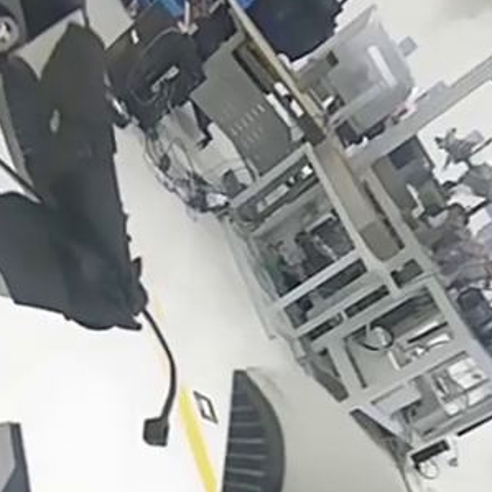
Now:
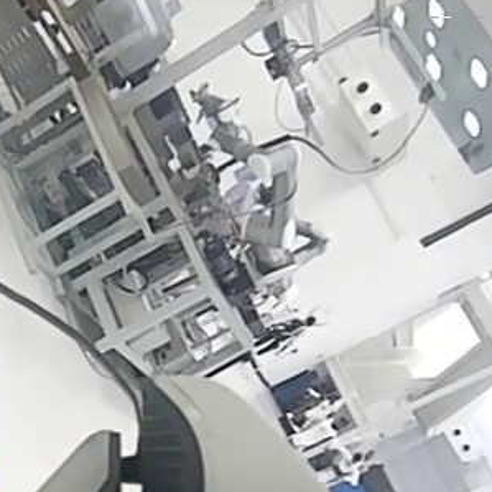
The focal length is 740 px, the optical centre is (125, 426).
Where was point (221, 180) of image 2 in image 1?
[472, 221]
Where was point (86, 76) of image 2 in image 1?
[321, 139]
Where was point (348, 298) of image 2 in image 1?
out of view
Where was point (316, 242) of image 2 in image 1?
out of view
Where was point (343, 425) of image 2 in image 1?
out of view
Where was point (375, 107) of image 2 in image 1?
out of view
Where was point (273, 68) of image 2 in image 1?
out of view
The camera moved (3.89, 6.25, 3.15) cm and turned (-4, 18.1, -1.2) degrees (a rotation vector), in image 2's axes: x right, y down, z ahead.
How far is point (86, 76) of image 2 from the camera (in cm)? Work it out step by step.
Same point in image 1: (321, 139)
Lens distortion: small
With the camera's turn undone = (321, 139) rotated by (4, -18.1, 1.2) degrees = (91, 90)
Disparity in y = 90 - 76 = 14 px
Pixels from centre = 90 - 426 = -336 px
Depth = (focal length · move down - pixels from centre · move ahead) / disparity = (740 · 6.25 - (-336) · 3.15) / 14 = (4625 - (-1058.4)) / 14 = 5683.4 / 14 = 406.0 cm
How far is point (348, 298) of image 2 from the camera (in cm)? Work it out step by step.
Same point in image 1: out of view, so can't triangulate
Estimated depth ≈ 736.6 cm
